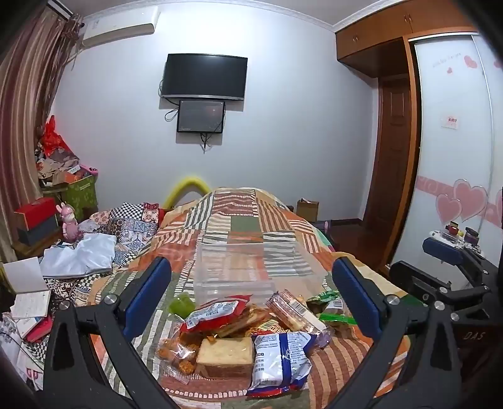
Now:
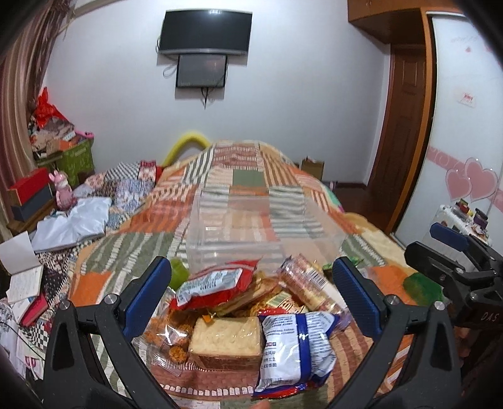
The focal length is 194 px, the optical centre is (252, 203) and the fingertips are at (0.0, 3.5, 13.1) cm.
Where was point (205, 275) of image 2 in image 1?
[209, 306]
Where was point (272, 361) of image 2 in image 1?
[260, 366]
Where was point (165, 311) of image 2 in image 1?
[176, 334]
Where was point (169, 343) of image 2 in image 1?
[179, 357]
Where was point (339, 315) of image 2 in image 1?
[316, 335]
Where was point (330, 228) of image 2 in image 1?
[317, 267]
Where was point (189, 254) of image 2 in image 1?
[195, 290]
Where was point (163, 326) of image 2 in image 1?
[175, 345]
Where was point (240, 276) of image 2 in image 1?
[236, 305]
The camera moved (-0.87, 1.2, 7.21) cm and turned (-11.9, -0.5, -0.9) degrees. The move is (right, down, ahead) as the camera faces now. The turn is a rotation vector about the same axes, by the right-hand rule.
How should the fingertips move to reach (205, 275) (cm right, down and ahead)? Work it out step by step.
Same point in image 1: (209, 306)
Lens distortion: too large to triangulate
Depth: about 21.5 cm
Right of the camera: about -5.6 cm
Down from the camera: about 8.6 cm
From the fingertips = (right, down, depth) - fingertips = (-5.6, 8.6, 21.5) - (0.0, 3.5, 13.1) = (-5.6, 5.1, 8.4) cm
Would the fingertips close on that exact spot? no
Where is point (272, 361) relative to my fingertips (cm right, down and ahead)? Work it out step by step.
Same point in image 1: (260, 366)
Lens distortion: too large to triangulate
Depth: about 12.7 cm
Right of the camera: about 1.7 cm
Down from the camera: about 13.8 cm
From the fingertips = (right, down, depth) - fingertips = (1.7, 13.8, 12.7) - (0.0, 3.5, 13.1) = (1.7, 10.3, -0.4) cm
Would the fingertips close on that exact spot? no
